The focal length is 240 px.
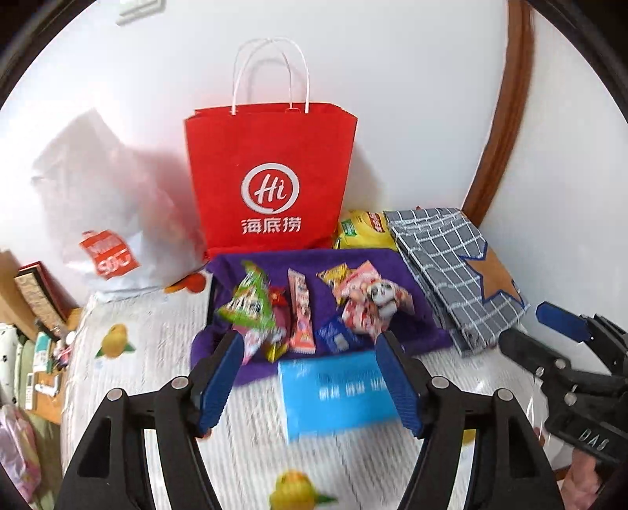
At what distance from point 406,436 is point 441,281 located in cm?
25.3

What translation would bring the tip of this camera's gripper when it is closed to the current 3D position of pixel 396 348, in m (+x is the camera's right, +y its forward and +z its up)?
(0.038, -0.033, 0.001)

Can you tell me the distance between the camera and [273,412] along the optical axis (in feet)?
0.844

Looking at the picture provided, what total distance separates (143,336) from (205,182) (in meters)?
0.253

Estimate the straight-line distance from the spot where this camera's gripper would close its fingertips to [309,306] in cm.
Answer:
24.6

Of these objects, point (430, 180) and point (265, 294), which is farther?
point (430, 180)

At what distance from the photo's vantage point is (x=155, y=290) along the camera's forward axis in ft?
1.203

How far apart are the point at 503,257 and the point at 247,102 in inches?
28.28

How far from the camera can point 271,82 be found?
297 millimetres

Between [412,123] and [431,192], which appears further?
[431,192]

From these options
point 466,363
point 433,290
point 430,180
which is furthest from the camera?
point 430,180

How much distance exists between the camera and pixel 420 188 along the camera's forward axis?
52.6 cm

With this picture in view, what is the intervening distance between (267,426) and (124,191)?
0.345 meters

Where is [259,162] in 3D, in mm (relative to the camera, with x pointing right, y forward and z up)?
(-68, 298, 150)

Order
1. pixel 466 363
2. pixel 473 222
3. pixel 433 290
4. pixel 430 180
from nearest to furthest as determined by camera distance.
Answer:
1. pixel 466 363
2. pixel 433 290
3. pixel 430 180
4. pixel 473 222

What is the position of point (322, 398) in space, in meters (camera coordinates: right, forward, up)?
(0.013, 0.222, -0.128)

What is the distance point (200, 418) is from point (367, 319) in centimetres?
29.9

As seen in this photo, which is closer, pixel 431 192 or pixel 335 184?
pixel 335 184

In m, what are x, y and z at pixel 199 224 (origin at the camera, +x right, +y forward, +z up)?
(-0.206, 0.411, 0.089)

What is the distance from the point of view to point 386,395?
227mm

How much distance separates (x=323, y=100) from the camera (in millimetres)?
339

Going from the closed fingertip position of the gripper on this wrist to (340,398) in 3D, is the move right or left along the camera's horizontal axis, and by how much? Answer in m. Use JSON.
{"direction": "right", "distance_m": 0.032}

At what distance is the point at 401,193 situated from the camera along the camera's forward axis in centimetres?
52.5

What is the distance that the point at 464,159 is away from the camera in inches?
18.96

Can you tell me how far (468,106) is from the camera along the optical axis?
36.9 cm

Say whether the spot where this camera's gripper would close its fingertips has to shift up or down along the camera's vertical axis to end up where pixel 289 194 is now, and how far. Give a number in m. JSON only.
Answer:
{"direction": "up", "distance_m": 0.150}

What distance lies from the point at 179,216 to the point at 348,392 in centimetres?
36.1
